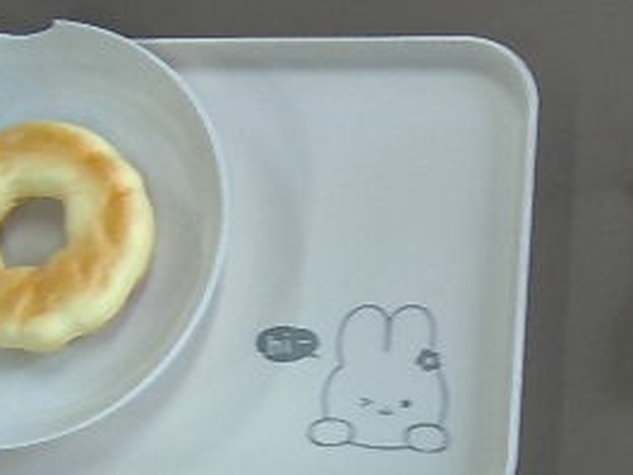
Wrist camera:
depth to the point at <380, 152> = 50.5 centimetres
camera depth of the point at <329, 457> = 46.3 centimetres
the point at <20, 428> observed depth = 48.6 centimetres
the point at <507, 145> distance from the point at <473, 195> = 2.7 centimetres
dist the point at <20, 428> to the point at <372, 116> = 20.7 centimetres
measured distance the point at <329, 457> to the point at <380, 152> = 13.9 centimetres
